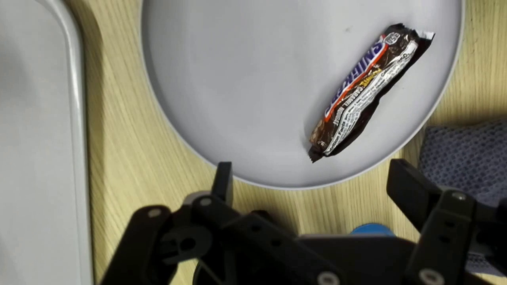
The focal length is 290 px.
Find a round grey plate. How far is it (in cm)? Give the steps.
Position in the image: (237, 78)
Edges: (155, 94), (442, 94)
Span in the image = 442 - 155 = 287 px
Real span ≈ 25.3 cm
Depth = focal length · real span / span in the image = 290 · 25.3 / 287 = 25.6 cm
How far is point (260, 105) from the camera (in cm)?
27.0
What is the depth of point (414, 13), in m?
0.24
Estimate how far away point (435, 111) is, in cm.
27.7
